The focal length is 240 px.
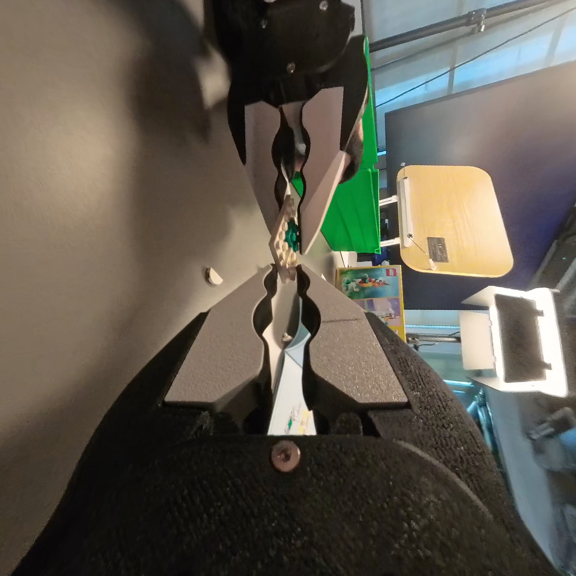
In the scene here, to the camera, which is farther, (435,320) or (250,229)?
(435,320)

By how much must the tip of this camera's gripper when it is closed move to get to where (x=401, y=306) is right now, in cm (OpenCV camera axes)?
(22.9, 5.1, 33.3)

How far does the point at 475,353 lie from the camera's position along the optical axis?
2.345ft

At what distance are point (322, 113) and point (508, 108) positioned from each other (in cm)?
157.0

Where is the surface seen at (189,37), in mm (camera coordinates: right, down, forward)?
(-67, -171, 165)

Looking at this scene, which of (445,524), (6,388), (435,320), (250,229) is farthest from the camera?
(435,320)

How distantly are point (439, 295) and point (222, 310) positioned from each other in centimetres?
232.9

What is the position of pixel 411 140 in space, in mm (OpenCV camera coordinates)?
(666, -795, 1303)

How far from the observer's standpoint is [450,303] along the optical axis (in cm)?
205.4

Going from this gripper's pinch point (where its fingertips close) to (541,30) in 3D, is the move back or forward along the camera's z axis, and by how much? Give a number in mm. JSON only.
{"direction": "forward", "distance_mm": 1691}

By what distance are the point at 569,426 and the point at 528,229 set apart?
3.42 metres

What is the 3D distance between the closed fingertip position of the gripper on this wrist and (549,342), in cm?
60.9

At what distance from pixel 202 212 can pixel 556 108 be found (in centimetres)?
172.8

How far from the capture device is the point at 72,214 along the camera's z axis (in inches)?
3.94

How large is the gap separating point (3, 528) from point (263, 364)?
0.336 ft

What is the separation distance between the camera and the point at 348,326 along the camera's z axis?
0.09 m

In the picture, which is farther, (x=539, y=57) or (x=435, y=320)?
(x=435, y=320)

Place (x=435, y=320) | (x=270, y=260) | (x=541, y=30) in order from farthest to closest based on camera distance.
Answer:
(x=435, y=320) → (x=541, y=30) → (x=270, y=260)

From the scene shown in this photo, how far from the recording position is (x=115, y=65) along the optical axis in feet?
0.39

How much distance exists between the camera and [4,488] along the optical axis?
0.263 ft

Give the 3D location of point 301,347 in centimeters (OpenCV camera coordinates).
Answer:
(1.6, 7.4, 30.1)

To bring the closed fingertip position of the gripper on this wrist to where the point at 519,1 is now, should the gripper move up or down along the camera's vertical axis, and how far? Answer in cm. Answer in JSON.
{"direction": "up", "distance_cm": 68.8}

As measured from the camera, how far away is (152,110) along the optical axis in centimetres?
13.7

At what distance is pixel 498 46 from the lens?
1947 millimetres

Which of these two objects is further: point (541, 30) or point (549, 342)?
point (541, 30)

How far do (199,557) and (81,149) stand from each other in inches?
5.61

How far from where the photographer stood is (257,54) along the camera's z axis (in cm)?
15.8
